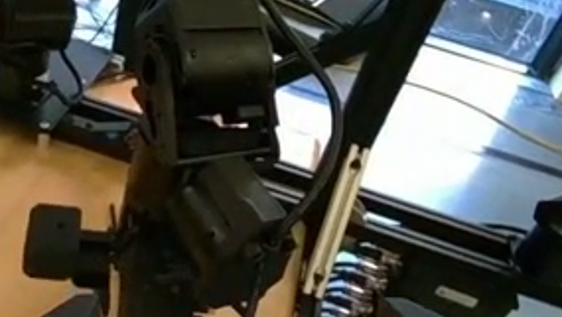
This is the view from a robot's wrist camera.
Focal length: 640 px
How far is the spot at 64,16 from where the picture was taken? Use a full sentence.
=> By my estimate, the spot at 64,16 is 629 millimetres from the camera.
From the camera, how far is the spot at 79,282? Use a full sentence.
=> The estimated depth of the spot at 79,282 from the camera is 469 millimetres.
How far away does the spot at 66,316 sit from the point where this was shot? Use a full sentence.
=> From the lens, the spot at 66,316 is about 91 millimetres away.
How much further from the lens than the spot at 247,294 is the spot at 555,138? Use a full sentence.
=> The range offset of the spot at 555,138 beyond the spot at 247,294 is 2742 millimetres.
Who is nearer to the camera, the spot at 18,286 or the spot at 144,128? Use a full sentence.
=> Weighing the spot at 18,286 against the spot at 144,128 for camera distance, the nearer is the spot at 144,128.
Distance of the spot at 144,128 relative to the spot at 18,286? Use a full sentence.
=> The spot at 144,128 lies at a distance from the spot at 18,286 of about 228 millimetres.
